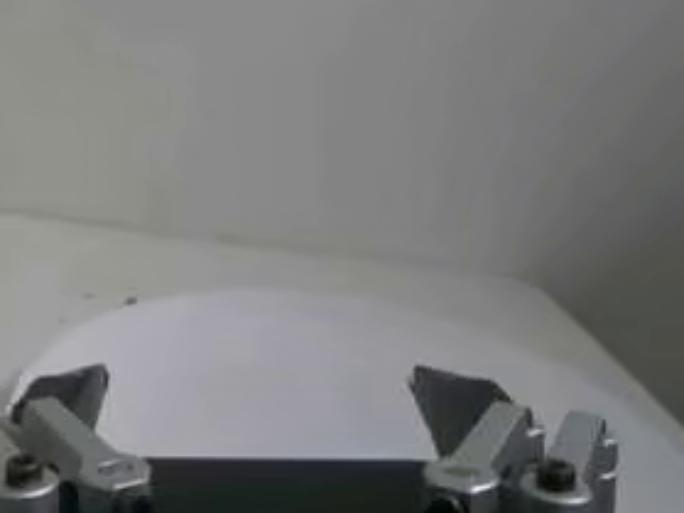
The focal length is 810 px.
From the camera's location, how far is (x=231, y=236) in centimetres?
67.9

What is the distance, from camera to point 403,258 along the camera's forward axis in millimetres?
707

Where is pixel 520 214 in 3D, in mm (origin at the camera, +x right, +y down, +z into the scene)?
(148, -37, 707)

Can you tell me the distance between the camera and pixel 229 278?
60.3 cm

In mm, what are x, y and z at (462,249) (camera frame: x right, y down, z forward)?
(99, -8, 711)

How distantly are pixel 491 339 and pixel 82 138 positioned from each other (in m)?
0.36

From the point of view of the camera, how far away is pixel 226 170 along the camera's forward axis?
658mm

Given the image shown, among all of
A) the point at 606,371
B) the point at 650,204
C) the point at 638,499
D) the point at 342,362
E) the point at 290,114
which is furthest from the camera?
the point at 650,204

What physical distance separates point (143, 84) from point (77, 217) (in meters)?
0.13

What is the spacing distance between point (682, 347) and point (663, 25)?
287mm

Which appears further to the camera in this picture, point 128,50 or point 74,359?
point 128,50

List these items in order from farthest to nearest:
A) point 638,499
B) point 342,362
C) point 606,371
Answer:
point 606,371, point 342,362, point 638,499

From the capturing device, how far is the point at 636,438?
42.4cm

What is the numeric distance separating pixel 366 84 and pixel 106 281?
260 millimetres

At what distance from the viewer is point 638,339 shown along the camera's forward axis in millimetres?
764

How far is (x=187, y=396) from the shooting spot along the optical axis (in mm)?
414

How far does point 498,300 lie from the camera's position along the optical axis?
67.3 centimetres

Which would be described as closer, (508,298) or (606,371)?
(606,371)

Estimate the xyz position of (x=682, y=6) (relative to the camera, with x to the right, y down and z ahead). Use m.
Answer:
(0.266, -0.199, 0.663)

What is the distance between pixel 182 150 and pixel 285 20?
5.28 inches

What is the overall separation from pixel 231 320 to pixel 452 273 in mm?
290

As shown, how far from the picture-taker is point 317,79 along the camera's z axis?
642mm

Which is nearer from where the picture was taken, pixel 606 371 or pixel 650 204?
pixel 606 371
